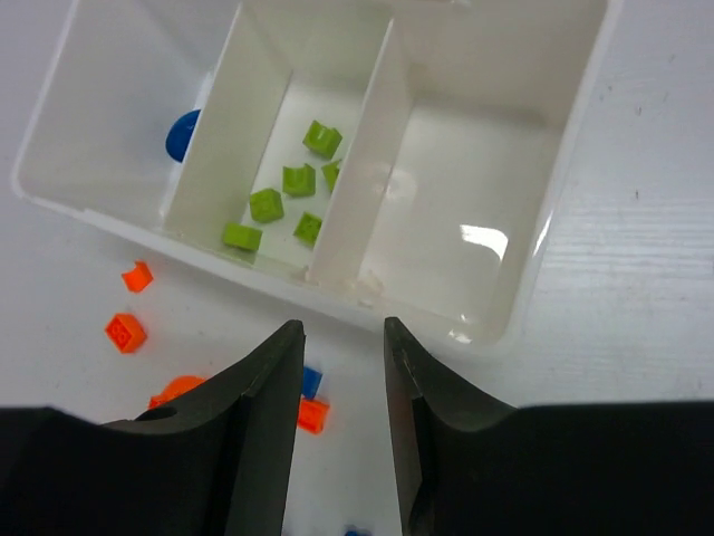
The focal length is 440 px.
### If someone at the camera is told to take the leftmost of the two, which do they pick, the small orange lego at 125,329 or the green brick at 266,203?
the small orange lego

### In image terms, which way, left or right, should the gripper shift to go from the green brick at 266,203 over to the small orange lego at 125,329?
left

